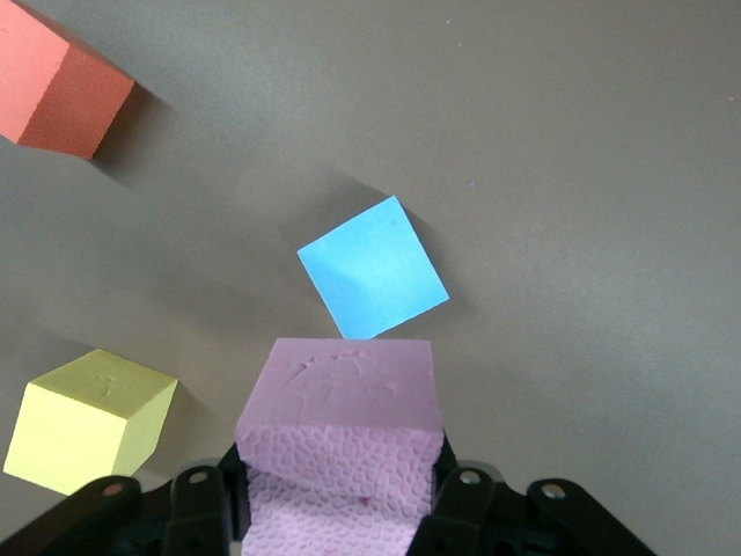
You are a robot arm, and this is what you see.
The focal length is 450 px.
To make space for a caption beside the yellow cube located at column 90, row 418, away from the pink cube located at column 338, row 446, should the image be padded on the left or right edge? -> left
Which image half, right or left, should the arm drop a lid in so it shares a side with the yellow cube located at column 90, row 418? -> left
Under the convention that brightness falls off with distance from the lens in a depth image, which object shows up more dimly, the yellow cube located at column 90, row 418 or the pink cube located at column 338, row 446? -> the yellow cube
